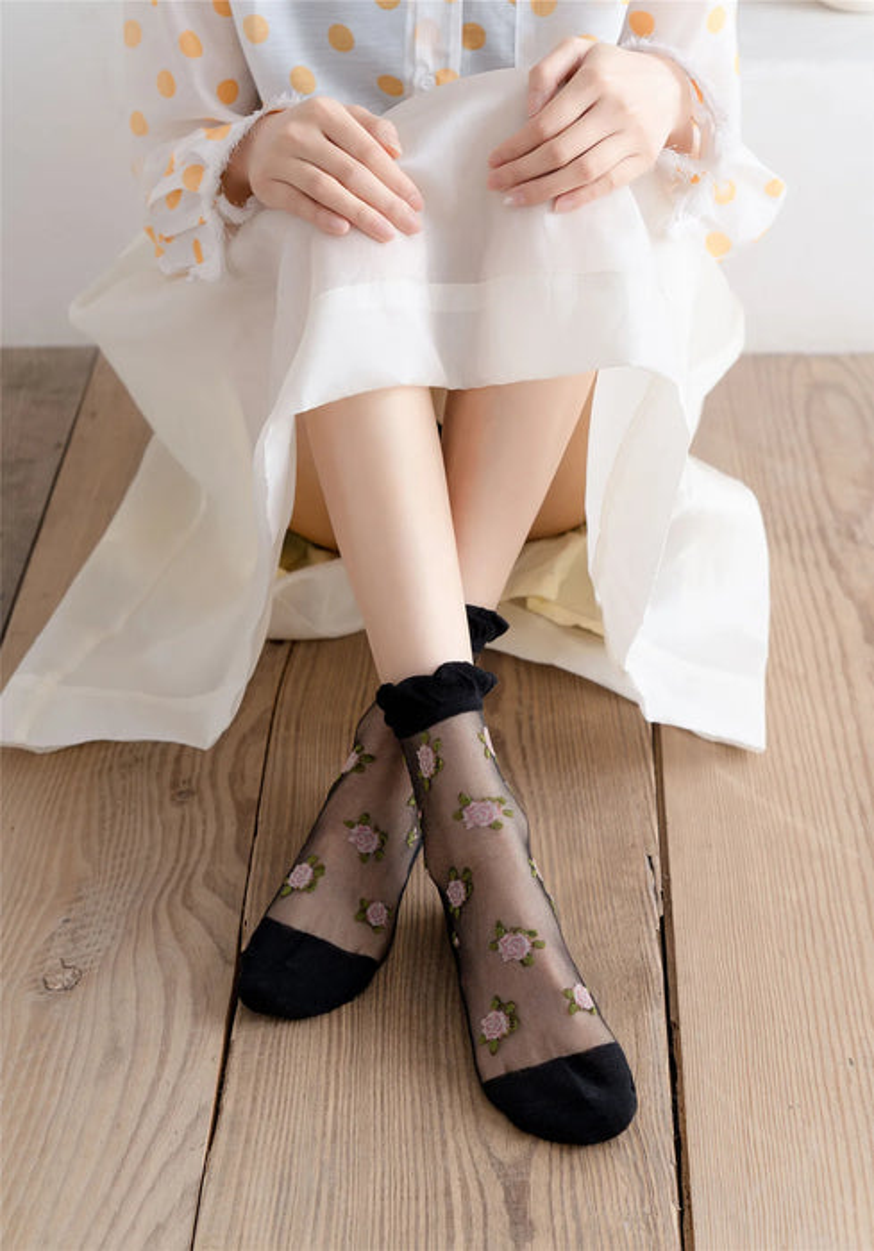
### From the image, estimate how long the ruffled sleeve cuff near 715,170 really is. Use mm.
135

### Looking at this photo, what's the depth of the ruffle sock cuff near 435,696? Use mm.
1153

